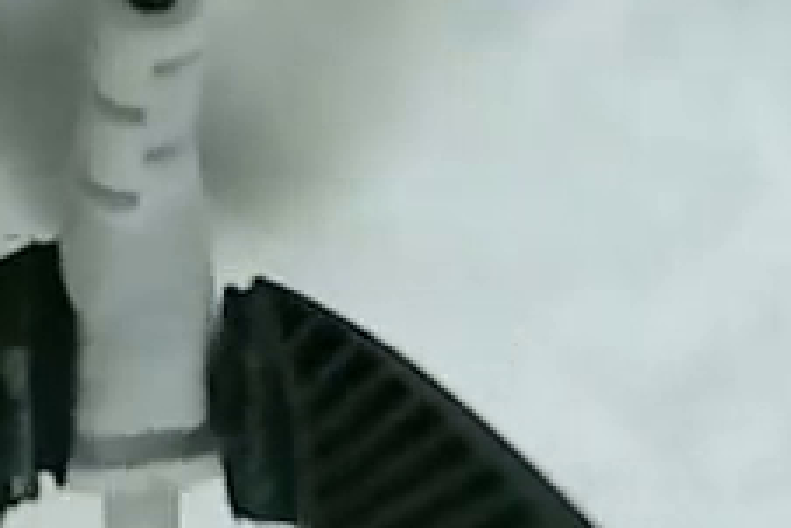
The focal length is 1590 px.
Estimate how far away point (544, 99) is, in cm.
11.2
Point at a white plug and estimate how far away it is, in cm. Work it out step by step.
Location: (138, 229)
Edges: (64, 265), (211, 261)
Span in pixels = √((211 − 64)² + (265 − 261)²) = 147 px
Actual span ≈ 1.1 cm
Depth = focal length × actual span / span in pixels = 1590 × 1.1 / 147 = 11.9 cm
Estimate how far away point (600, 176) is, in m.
0.116
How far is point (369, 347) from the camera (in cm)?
11.7
